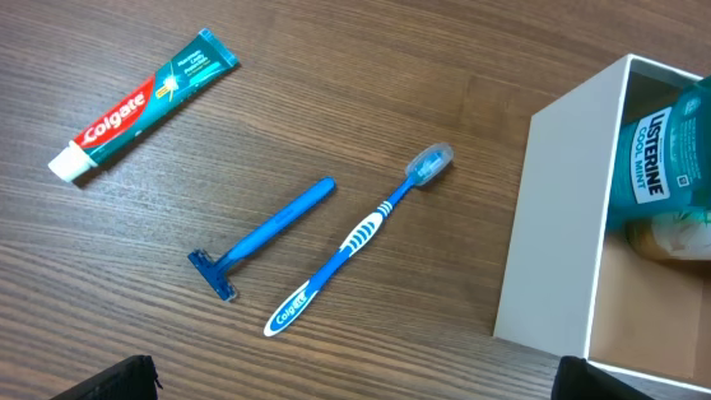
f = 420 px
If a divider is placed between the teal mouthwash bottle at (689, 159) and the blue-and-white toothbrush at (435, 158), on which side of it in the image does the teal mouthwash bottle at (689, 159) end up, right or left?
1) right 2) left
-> 1
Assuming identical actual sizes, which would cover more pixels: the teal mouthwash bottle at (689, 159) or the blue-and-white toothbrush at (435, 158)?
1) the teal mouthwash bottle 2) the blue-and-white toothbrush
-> 1
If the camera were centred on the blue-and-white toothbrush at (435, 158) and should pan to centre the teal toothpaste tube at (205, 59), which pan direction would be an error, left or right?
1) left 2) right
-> 2
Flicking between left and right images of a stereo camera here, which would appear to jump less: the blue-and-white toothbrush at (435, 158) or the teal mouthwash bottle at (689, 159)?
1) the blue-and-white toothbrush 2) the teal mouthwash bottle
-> 1
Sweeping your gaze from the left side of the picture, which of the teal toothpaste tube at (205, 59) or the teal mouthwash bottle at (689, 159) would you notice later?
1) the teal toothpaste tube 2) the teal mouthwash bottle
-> 2
